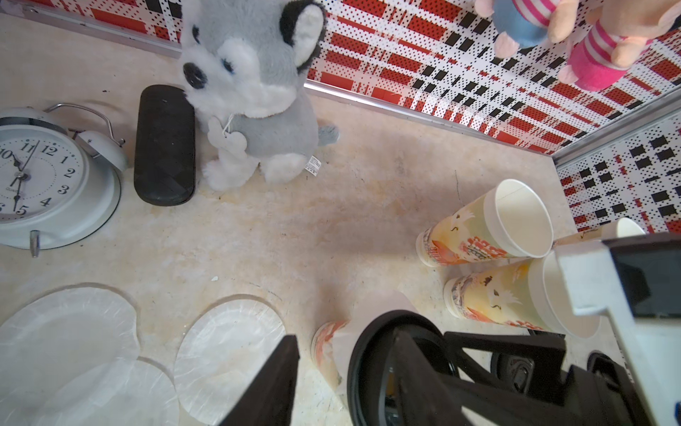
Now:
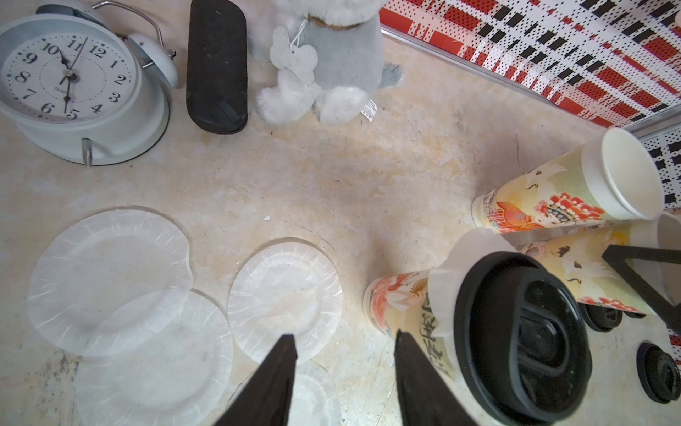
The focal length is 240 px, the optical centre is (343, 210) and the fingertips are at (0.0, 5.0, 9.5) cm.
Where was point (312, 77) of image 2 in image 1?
[245, 155]
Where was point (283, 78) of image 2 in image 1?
[222, 154]
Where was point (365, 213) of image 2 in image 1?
[311, 261]
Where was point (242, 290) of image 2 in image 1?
[189, 352]
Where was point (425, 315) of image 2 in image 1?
[335, 370]
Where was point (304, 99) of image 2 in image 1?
[245, 169]
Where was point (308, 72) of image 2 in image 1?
[241, 152]
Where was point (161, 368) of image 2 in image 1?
out of view
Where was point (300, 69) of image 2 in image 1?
[233, 149]
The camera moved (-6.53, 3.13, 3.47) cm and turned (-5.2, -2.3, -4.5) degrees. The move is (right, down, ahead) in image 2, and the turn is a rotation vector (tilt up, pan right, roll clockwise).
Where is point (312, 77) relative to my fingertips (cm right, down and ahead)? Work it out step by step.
In image 1: (245, 155)
Lens distortion: small
Corrected for the turn = (245, 155) rotated by (5.2, 2.3, 4.5) degrees = (259, 125)
Disparity in x = 259 - 312 = -53 px
Pixels from centre = 259 - 343 = -84 px
Depth = (focal length × move right - pixels from centre × move ahead) / disparity = (240 × (-6.53) - (-84) × 3.47) / (-53) = (-1567.2 - (-291.48)) / (-53) = -1275.72 / (-53) = 24.1 cm
Right of the camera ≈ -3.2 cm
Down from the camera ≈ -12.5 cm
From the fingertips = (right, down, depth) - fingertips = (-3.2, -12.5, 24.1) - (0.0, 5.0, 9.5) = (-3.2, -17.5, 14.6) cm
Between the fingers? no
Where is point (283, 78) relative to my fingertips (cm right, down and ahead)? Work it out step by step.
In image 1: (222, 154)
Lens distortion: small
Corrected for the turn = (222, 154) rotated by (5.2, 2.3, 4.5) degrees = (236, 123)
Disparity in x = 236 - 283 = -47 px
Pixels from centre = 236 - 343 = -107 px
Depth = (focal length × move right - pixels from centre × move ahead) / disparity = (240 × (-6.53) - (-107) × 3.47) / (-47) = (-1567.2 - (-371.29)) / (-47) = -1195.91 / (-47) = 25.4 cm
Right of the camera ≈ -6.5 cm
Down from the camera ≈ -13.1 cm
From the fingertips = (right, down, depth) - fingertips = (-6.5, -13.1, 25.4) - (0.0, 5.0, 9.5) = (-6.5, -18.1, 15.9) cm
Between the fingers? no
